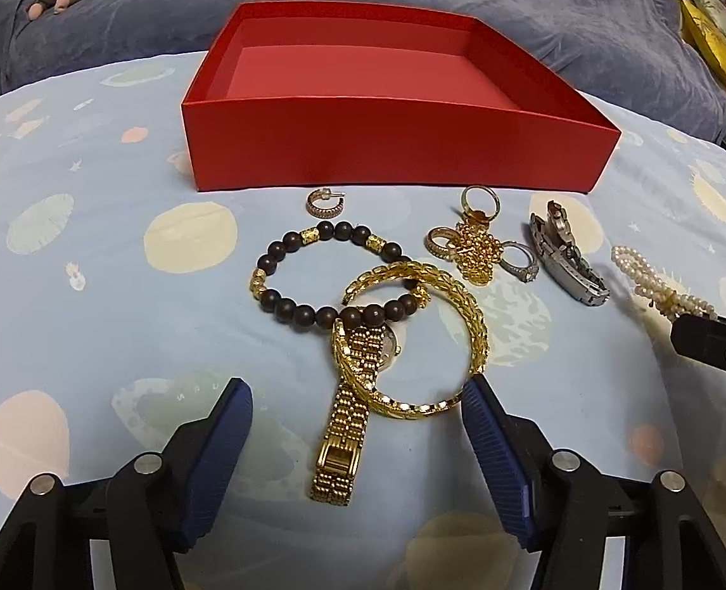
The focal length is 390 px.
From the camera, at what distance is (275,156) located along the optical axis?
17.3 cm

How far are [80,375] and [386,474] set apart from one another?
115 millimetres

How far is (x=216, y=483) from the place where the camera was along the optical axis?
0.267 ft

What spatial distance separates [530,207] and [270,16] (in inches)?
11.59

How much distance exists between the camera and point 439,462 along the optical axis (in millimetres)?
117

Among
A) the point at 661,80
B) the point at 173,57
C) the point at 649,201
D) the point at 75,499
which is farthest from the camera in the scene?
the point at 661,80

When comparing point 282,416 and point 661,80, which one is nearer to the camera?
point 282,416

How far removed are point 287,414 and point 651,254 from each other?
0.225 meters

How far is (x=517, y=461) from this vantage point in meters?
0.076

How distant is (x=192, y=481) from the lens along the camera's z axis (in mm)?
70

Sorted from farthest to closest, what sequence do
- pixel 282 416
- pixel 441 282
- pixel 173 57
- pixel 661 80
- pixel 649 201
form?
pixel 661 80 > pixel 173 57 > pixel 649 201 > pixel 441 282 > pixel 282 416

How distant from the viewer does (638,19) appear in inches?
31.83

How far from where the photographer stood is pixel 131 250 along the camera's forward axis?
0.155 metres

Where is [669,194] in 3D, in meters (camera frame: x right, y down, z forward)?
(0.246, -0.079, 0.237)

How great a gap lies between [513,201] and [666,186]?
17.2cm

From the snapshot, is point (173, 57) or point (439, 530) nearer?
point (439, 530)

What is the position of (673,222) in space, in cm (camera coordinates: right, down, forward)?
(23.3, -5.3, 22.3)

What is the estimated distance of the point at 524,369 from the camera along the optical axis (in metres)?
0.141

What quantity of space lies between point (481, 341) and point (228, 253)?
10.9 centimetres

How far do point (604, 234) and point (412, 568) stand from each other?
0.202 meters

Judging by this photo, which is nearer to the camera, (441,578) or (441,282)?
(441,578)

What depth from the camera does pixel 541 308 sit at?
161 millimetres

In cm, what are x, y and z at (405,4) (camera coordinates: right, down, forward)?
(8.9, -59.0, 63.6)
